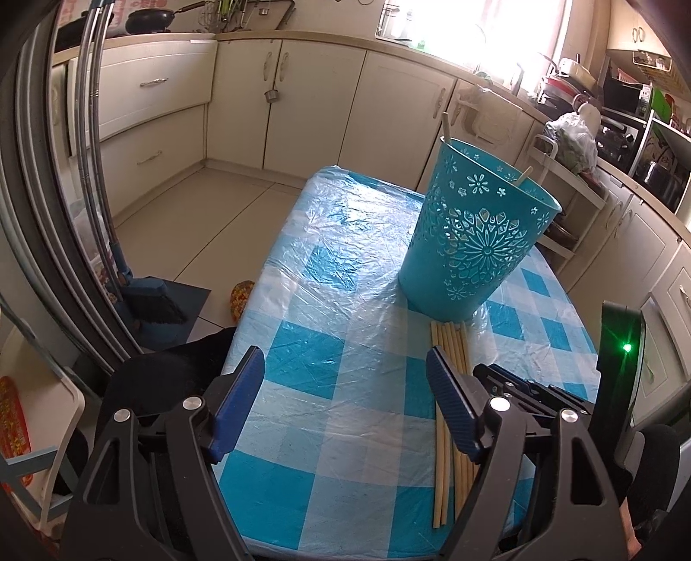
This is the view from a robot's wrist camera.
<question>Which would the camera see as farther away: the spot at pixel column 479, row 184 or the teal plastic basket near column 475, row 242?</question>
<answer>The teal plastic basket near column 475, row 242</answer>
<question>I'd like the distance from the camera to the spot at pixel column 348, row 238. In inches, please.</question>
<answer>12.7 inches</answer>
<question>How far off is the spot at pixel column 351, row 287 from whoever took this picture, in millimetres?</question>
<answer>265 millimetres</answer>
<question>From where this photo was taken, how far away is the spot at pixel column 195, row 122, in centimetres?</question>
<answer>98.0 centimetres</answer>
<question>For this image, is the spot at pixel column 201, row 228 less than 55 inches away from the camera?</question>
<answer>Yes</answer>
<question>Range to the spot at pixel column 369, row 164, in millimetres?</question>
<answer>1089 millimetres</answer>
